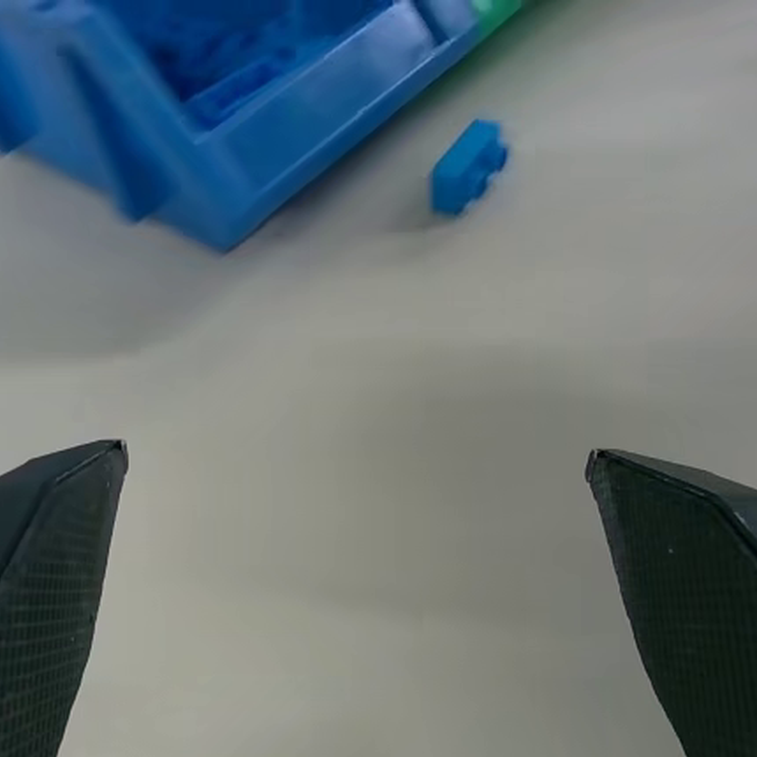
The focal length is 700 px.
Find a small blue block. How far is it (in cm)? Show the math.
Pixel: (476, 157)
Endpoints: (435, 211), (499, 126)
Span in the image = √((499 - 435)² + (211 - 126)²) = 106 px
True span ≈ 3.6 cm
Depth = focal length · true span / span in the image = 700 · 3.6 / 106 = 23.8 cm
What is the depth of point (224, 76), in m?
0.289
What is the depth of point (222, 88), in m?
0.253
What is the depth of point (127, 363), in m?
0.214
